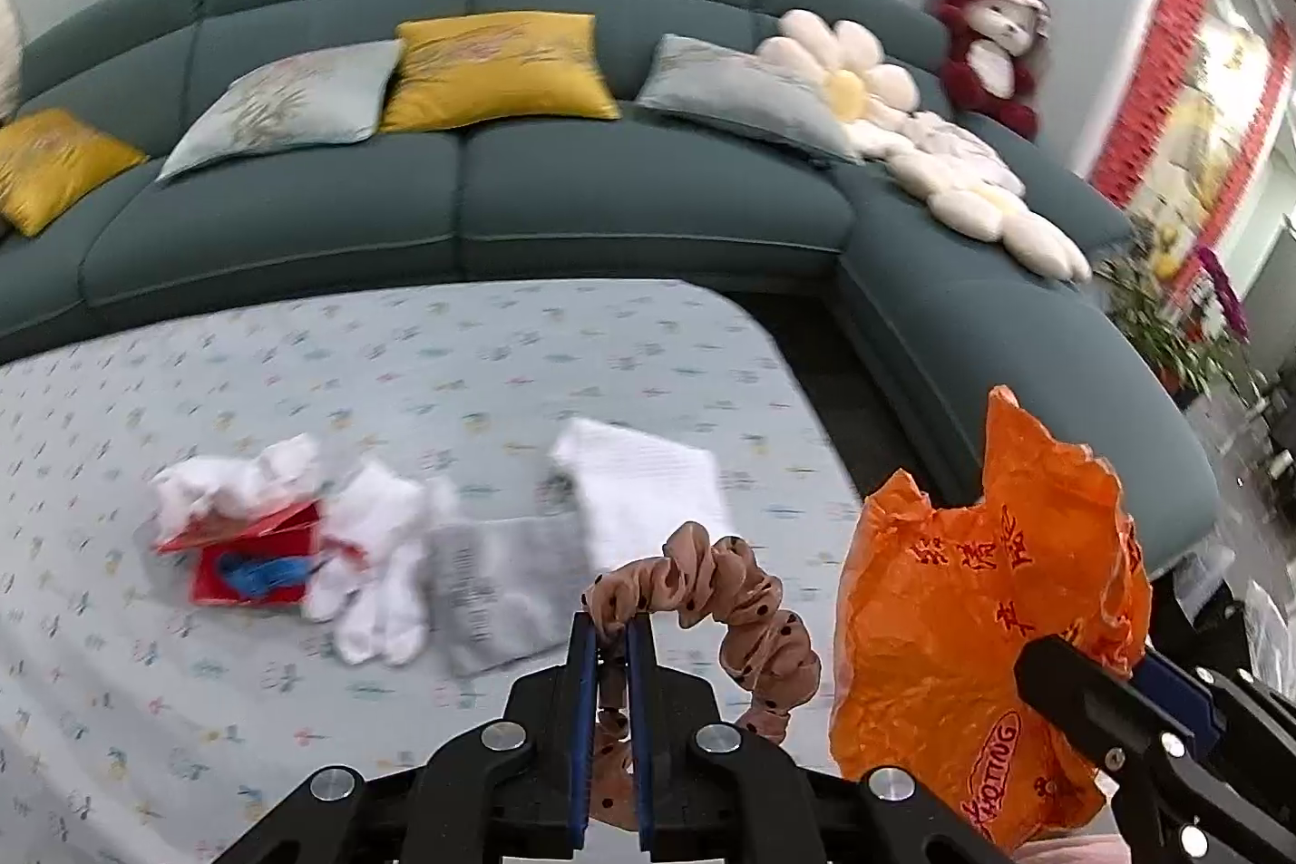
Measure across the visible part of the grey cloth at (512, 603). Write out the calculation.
Real size ~ 7.5 cm
Opposite edges: (502, 520), (520, 659)
Size in pixels = sqrt((520 - 502)**2 + (659 - 520)**2) = 140 px
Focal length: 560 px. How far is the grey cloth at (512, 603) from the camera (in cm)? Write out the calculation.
Distance = focal length * real size / size in pixels = 560 * 7.5 / 140 = 30.0 cm
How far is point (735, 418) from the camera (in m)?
0.401
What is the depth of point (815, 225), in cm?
87.8
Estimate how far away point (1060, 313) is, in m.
0.721
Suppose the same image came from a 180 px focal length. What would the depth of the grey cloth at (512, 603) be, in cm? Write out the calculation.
Distance = focal length * real size / size in pixels = 180 * 7.5 / 140 = 9.6 cm
